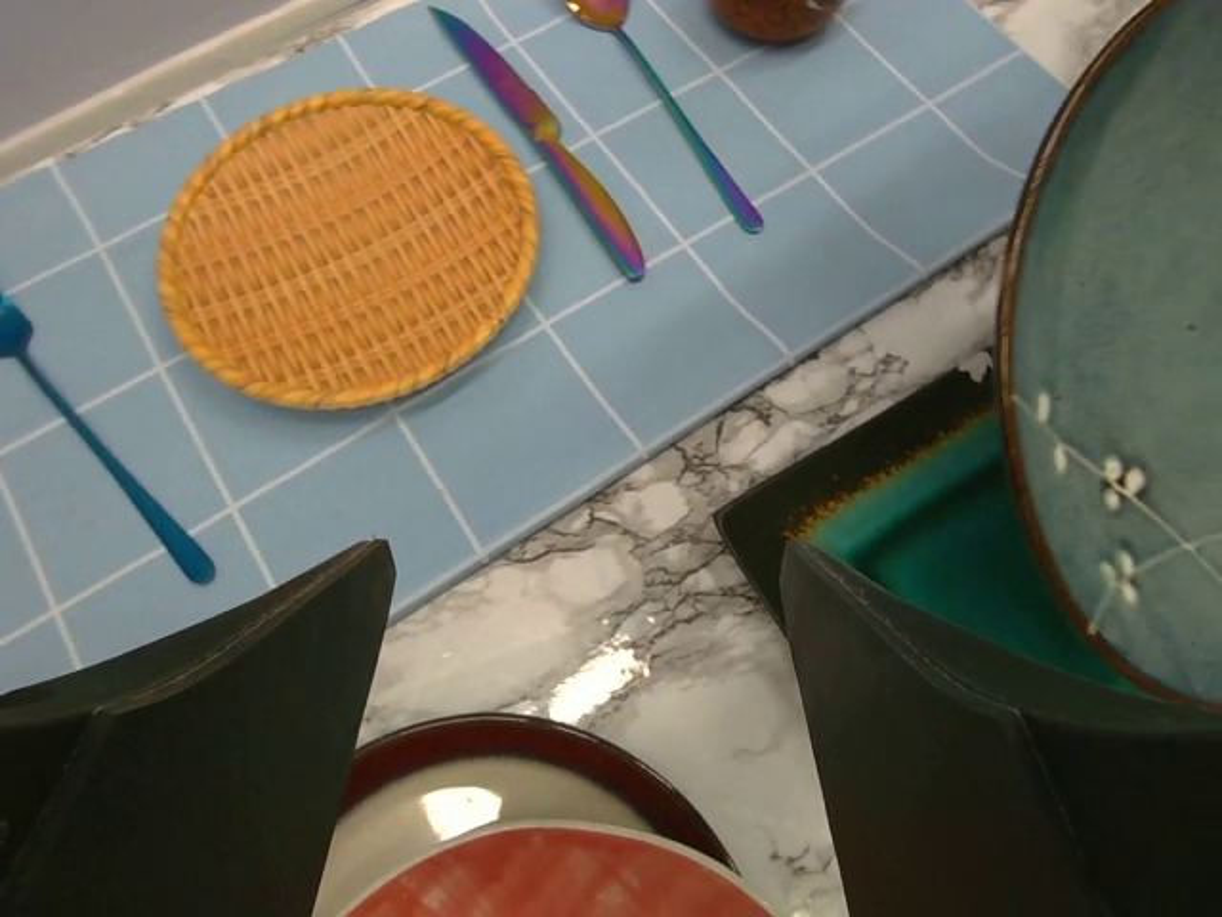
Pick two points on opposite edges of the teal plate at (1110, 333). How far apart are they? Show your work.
Physical size ≈ 15.6 cm
Edge pixels: (1110, 44), (1110, 660)
Size in the image = 660 - 44 = 616 px
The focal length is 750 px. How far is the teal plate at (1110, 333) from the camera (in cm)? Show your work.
Distance = focal length * physical size / size in the image = 750 * 15.6 / 616 = 19.0 cm
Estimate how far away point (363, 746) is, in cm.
27.6
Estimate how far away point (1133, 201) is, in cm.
20.3
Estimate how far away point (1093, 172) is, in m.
0.194
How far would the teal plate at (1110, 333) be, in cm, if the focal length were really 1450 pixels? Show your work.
Distance = focal length * physical size / size in the image = 1450 * 15.6 / 616 = 36.7 cm
